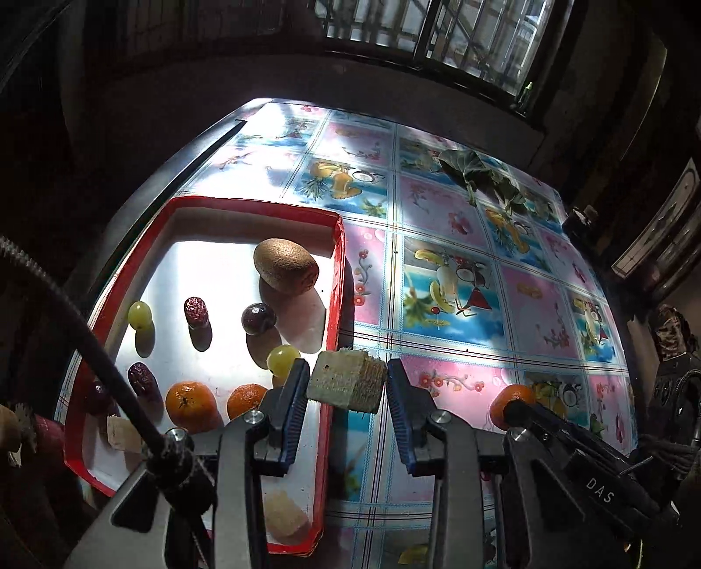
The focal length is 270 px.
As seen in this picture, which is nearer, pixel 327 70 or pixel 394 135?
pixel 394 135

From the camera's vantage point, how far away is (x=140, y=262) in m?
0.213

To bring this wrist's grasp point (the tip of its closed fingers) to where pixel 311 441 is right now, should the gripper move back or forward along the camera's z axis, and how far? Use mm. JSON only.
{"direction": "forward", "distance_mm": 42}

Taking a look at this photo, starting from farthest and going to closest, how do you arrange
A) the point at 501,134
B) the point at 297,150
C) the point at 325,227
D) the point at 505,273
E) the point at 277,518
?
the point at 501,134 > the point at 297,150 > the point at 505,273 > the point at 325,227 > the point at 277,518

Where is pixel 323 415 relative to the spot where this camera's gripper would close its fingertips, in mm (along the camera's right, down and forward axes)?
(-16, 45, 37)

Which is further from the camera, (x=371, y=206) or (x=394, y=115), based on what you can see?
(x=394, y=115)

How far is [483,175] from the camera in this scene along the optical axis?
1.418 ft

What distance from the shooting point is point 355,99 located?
104.5cm

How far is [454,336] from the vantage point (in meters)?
0.249

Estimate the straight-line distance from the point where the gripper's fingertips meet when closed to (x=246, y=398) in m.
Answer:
0.074

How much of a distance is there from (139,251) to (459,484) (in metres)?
0.299

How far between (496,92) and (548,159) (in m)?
0.492

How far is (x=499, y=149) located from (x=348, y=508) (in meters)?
1.609

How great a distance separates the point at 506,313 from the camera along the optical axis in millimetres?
280

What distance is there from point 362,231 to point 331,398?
9.40 inches

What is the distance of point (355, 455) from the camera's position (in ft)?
0.571

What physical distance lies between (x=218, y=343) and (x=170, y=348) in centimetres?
4.5

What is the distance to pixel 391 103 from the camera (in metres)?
1.045

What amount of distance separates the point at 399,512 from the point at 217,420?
0.149 meters

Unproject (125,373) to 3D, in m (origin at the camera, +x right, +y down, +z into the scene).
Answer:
(-0.188, 0.065, 0.164)

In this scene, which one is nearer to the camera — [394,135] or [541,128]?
[394,135]

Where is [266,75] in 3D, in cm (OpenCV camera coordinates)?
(-38.9, -105.8, 92.4)

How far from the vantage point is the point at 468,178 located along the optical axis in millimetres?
444

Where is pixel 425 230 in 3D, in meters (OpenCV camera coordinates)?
(0.099, -0.084, 0.329)

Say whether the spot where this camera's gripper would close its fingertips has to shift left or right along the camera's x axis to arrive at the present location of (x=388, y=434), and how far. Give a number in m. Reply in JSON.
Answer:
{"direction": "right", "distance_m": 0.032}

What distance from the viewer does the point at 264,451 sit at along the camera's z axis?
0.067 m

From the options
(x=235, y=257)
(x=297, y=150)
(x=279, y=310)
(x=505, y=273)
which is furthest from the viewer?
(x=297, y=150)
